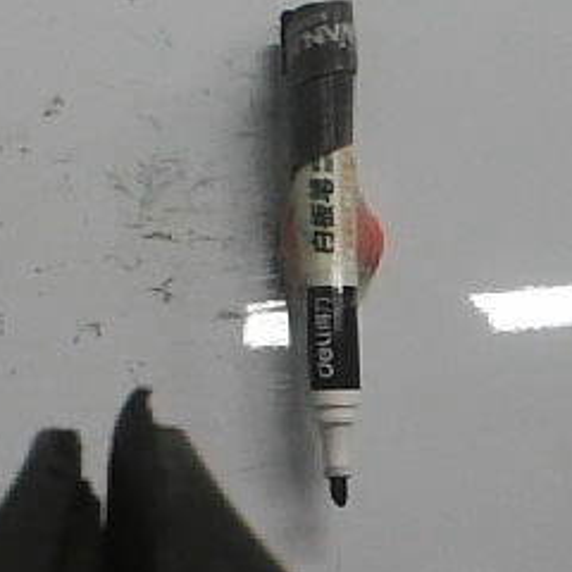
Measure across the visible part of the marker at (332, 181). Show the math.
Real size ≈ 13.6 cm
Opposite edges: (332, 1), (332, 496)
Size in the image = 496 − 1 = 495 px
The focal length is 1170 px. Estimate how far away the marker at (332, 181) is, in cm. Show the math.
Distance from the camera = focal length × real size / size in the image = 1170 × 13.6 / 495 = 32.1 cm
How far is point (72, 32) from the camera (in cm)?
35.4
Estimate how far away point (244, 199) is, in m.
0.34
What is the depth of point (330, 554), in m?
0.33
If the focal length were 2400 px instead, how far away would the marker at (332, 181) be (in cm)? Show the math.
Distance from the camera = focal length × real size / size in the image = 2400 × 13.6 / 495 = 65.9 cm
